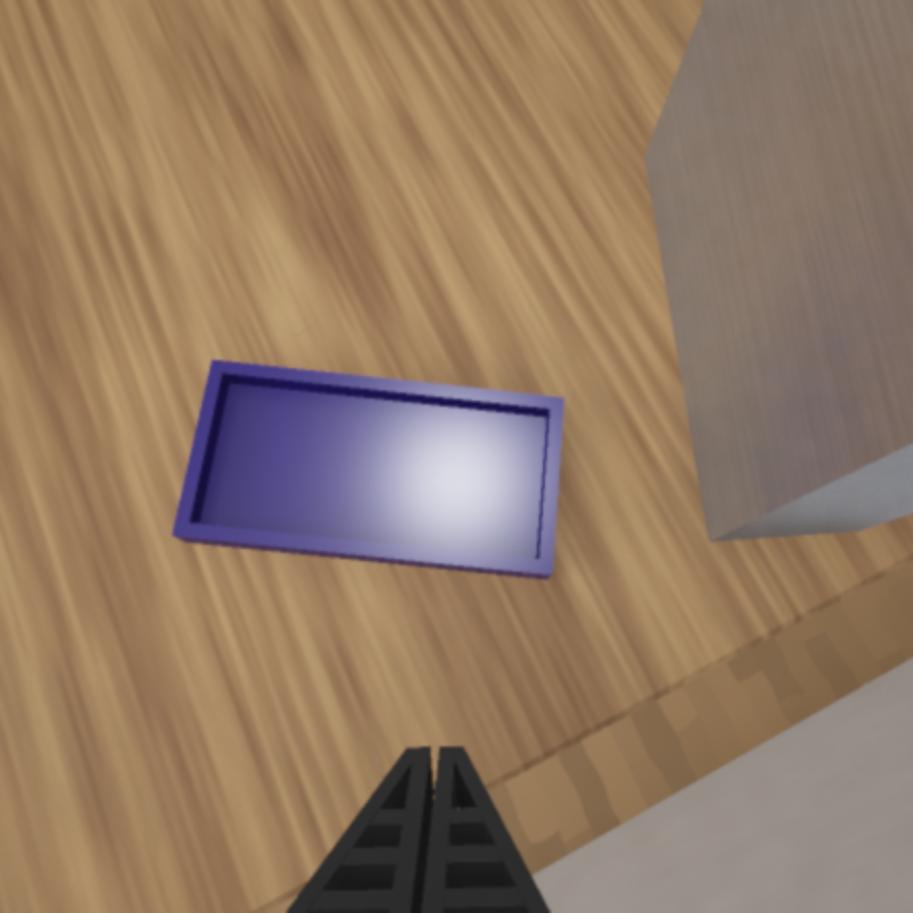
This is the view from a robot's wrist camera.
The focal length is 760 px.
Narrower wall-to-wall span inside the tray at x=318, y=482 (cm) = 4
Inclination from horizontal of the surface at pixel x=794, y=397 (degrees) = 90
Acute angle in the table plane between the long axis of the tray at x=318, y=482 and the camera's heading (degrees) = 87
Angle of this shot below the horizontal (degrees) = 74
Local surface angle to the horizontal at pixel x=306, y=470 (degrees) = 0
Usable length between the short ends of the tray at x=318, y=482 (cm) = 9
